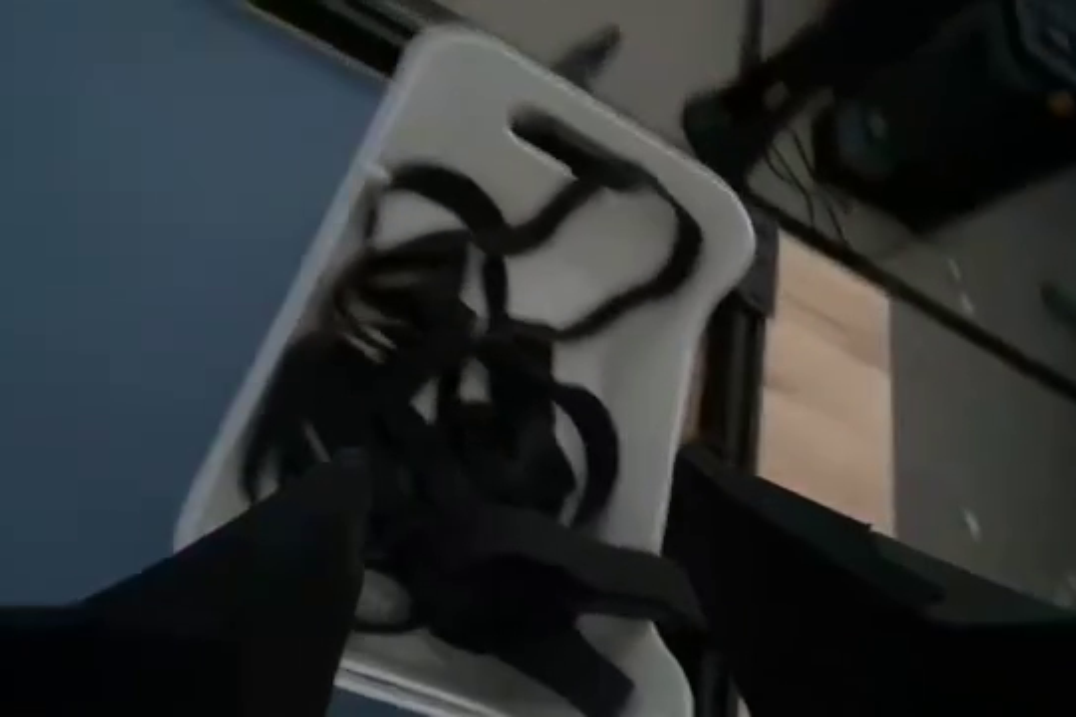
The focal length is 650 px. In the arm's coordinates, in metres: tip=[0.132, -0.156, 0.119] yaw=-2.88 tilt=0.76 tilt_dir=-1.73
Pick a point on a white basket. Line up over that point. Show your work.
White basket: pixel (467, 80)
Spot straight below the gripper: (356, 525)
Offset right in the image ≈ 0.016 m
Offset up in the image ≈ 0.144 m
Image right, in the arm's axes = (cos(yaw), sin(yaw)) = (cos(-2.88), sin(-2.88)) = (-0.966, -0.259)
Image up, in the arm's axes = (-sin(yaw), cos(yaw)) = (0.259, -0.966)
Move = offset right * image right + offset up * image up = 0.016 * (-0.966, -0.259) + 0.144 * (0.259, -0.966) = (0.022, -0.143) m
New position = tip + move = (0.132, -0.156) + (0.022, -0.143) = (0.154, -0.299) m
Distance to move = sqrt(0.022^2 + (-0.143)^2) = 0.145 m
Lined up before the move (within 0.02 m)? 0.145 >= 0.02, so no
